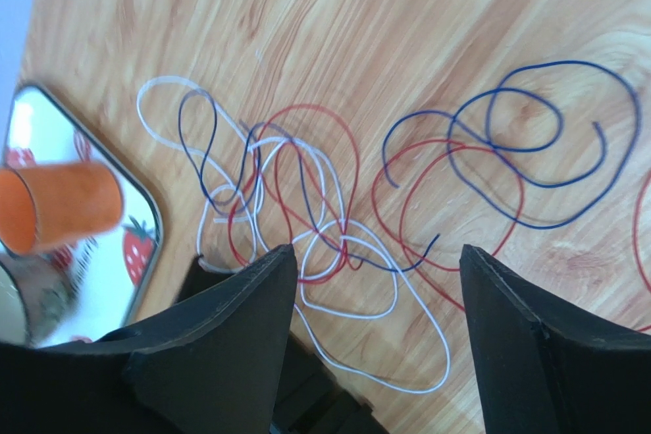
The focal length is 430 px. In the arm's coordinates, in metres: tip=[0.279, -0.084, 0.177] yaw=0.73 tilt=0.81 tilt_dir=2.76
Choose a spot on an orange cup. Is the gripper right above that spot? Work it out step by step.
Orange cup: pixel (54, 203)
Where the gripper would land: (480, 192)
Error right in the picture ≈ -0.380 m
Error up in the picture ≈ -0.018 m
Picture right, in the arm's axes = (cos(yaw), sin(yaw)) = (cos(0.73), sin(0.73)) = (0.745, 0.667)
Picture up, in the arm's axes = (-sin(yaw), cos(yaw)) = (-0.667, 0.745)
Move = error right × picture right + error up × picture up = -0.380 × (0.745, 0.667) + (-0.018) × (-0.667, 0.745) = (-0.271, -0.267) m
New position = tip + move = (0.279, -0.084) + (-0.271, -0.267) = (0.008, -0.351) m
Length of the move = √((-0.271)² + (-0.267)²) = 0.380 m
Lined up (within 0.02 m)? 0.380 ≥ 0.02, so no
